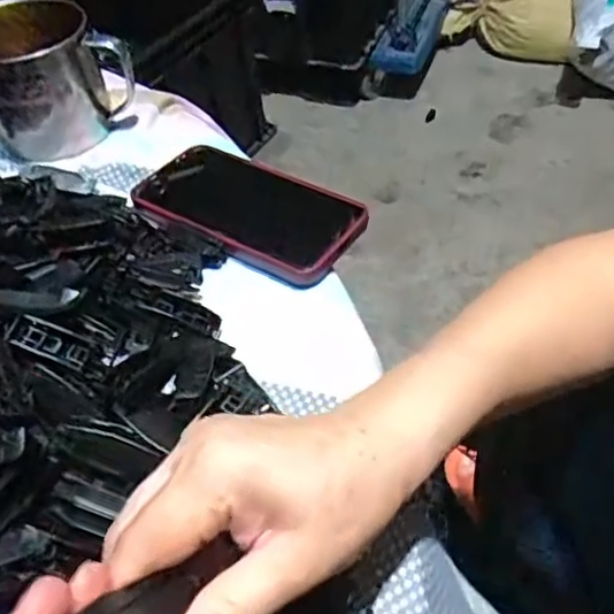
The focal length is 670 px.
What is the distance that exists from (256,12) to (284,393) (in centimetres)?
167.8

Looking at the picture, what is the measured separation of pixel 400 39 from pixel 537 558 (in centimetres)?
174.9

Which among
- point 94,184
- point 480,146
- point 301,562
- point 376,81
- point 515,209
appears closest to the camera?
point 301,562

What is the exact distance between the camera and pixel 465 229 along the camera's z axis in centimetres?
159.9

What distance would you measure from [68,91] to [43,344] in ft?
0.85

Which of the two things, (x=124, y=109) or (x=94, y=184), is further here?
(x=124, y=109)

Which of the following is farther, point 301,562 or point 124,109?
point 124,109

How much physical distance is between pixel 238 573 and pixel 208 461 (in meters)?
0.04

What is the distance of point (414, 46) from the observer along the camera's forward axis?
194.2cm

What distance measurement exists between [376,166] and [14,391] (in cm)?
177.9

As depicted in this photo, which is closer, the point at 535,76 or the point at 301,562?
the point at 301,562

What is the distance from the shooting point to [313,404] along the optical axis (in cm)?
36.3

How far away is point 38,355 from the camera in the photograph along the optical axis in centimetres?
34.3

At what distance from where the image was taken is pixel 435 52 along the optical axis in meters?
2.11

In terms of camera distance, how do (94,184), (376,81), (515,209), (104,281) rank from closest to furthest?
(104,281) < (94,184) < (515,209) < (376,81)

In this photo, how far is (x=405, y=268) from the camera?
4.943ft

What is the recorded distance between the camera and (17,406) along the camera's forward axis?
1.054 ft

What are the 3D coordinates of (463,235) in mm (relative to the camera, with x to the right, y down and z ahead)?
(384, -176, 1592)

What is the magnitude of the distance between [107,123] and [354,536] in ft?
1.41

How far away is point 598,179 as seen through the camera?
1.62 meters

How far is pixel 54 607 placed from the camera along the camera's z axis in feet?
0.66

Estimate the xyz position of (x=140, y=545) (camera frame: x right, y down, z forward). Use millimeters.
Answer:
(-51, 73, 218)

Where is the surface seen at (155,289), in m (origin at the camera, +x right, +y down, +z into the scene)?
(-0.087, -0.011, 0.401)
